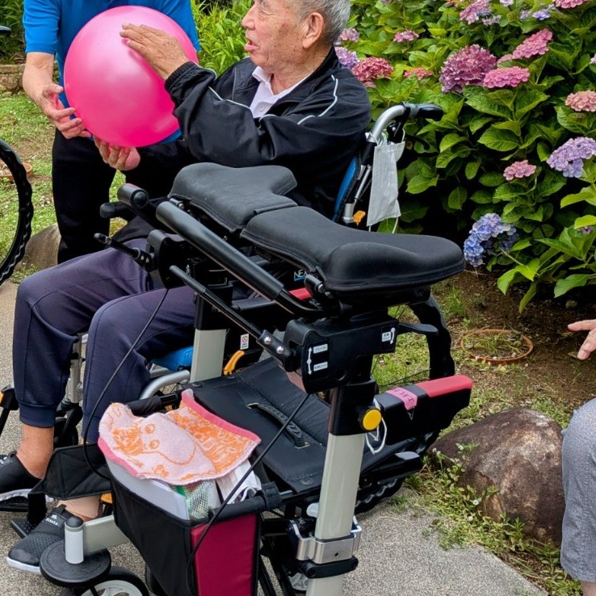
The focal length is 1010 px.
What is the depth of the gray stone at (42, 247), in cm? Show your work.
Opposite edges: (44, 228), (44, 269)
Real span ≈ 17.1 cm
Apparent span = 269 - 228 = 41 px
Depth = focal length * real span / apparent span = 1010 * 17.1 / 41 = 421.2 cm
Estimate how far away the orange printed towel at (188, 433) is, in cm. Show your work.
Opposite edges: (105, 457), (257, 435)
Real span ≈ 27.8 cm
Apparent span = sqrt((257 - 105)^2 + (457 - 435)^2) = 154 px
Depth = focal length * real span / apparent span = 1010 * 27.8 / 154 = 182.3 cm
